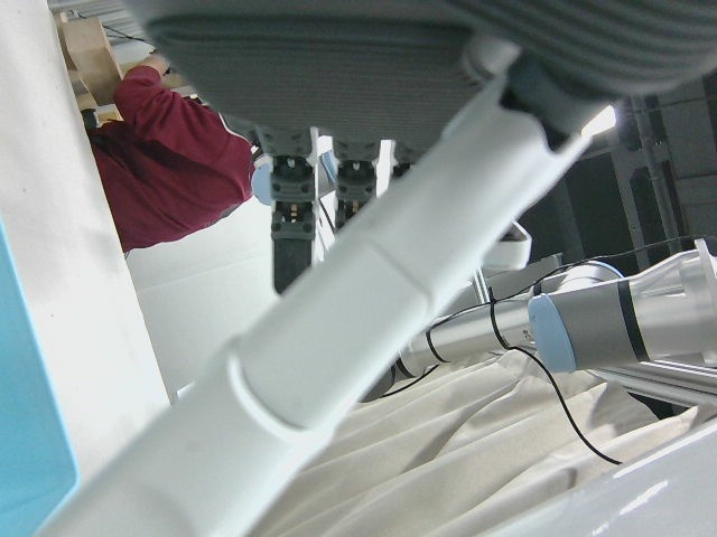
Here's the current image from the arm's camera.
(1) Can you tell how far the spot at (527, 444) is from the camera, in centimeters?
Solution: roughly 78.2 centimeters
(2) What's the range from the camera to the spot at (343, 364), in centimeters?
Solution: roughly 7.2 centimeters
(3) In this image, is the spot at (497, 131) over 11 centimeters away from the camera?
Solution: no
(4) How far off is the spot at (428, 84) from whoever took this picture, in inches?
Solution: roughly 3.3 inches
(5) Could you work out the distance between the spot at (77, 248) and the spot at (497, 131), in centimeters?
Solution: roughly 88.1 centimeters
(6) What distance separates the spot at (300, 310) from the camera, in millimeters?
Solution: roughly 74 millimeters
